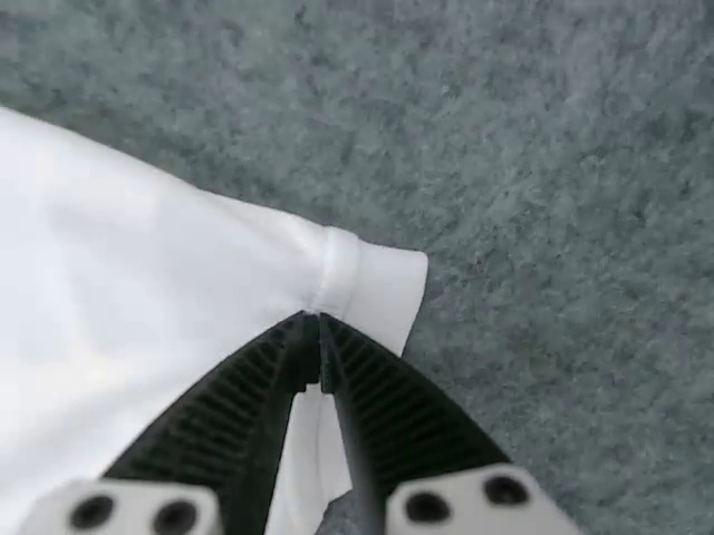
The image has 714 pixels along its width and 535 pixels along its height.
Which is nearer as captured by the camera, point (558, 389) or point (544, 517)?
point (544, 517)

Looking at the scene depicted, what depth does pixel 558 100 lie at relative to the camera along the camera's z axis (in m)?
0.11

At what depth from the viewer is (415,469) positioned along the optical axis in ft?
0.27

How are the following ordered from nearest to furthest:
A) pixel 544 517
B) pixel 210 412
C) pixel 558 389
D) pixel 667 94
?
pixel 544 517 → pixel 210 412 → pixel 667 94 → pixel 558 389

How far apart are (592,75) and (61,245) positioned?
0.401 feet

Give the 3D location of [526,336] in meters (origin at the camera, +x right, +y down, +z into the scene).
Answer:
(0.045, 0.019, 0.130)

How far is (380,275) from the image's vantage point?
4.70 inches

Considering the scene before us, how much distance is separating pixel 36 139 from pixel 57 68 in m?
0.01

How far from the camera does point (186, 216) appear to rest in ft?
0.36

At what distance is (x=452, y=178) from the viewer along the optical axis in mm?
117

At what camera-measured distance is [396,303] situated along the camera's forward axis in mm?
122

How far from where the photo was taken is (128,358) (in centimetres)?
11.9

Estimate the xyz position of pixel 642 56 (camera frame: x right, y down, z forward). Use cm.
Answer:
(6.4, -4.5, 11.1)

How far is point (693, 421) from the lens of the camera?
0.14m

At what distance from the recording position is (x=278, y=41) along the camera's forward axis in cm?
10.5

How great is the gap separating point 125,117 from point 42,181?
0.071 ft

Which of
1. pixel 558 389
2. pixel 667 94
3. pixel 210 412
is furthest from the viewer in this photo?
pixel 558 389

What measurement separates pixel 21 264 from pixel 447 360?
10.2cm

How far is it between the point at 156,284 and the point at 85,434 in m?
0.04

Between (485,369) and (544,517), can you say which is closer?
(544,517)

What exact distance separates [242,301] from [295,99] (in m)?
0.05

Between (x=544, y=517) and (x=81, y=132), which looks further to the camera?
(x=81, y=132)

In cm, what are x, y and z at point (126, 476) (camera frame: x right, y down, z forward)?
(-3.6, 3.4, 8.1)
